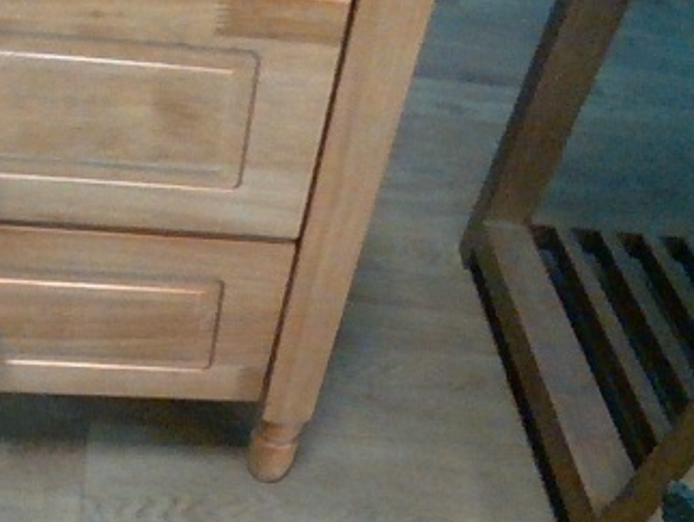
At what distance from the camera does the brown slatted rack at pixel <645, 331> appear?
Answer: The camera is 848 millimetres from the brown slatted rack at pixel <645, 331>.
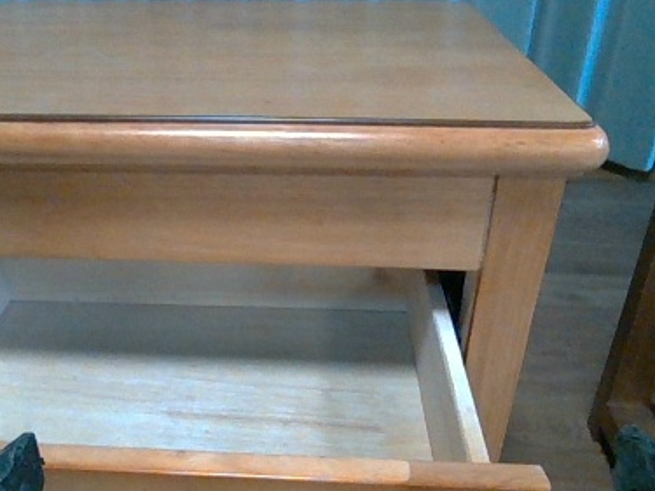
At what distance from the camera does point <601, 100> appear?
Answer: The camera is 1571 millimetres from point <601, 100>.
